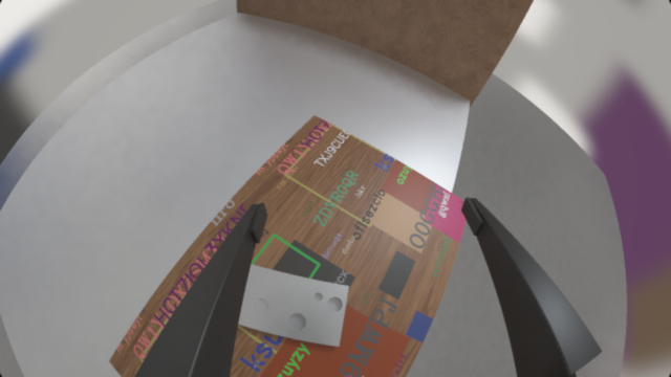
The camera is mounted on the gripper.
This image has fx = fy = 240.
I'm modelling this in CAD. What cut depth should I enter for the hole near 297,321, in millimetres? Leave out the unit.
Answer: 8
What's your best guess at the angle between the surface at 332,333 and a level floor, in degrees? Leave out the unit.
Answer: 0
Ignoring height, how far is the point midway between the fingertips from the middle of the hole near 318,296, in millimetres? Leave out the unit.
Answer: 15
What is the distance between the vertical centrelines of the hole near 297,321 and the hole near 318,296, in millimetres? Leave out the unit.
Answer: 45
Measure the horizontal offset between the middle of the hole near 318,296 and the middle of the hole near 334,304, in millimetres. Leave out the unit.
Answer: 24
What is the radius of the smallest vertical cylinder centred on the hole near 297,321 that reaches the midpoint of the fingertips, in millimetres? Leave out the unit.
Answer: 57
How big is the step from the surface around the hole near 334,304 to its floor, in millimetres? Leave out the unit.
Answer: 9
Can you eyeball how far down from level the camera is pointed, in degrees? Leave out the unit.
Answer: 58
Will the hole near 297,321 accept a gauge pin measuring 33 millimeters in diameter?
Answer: no
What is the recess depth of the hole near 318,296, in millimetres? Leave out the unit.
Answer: 6
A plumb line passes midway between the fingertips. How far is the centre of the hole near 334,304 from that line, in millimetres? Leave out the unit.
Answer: 34
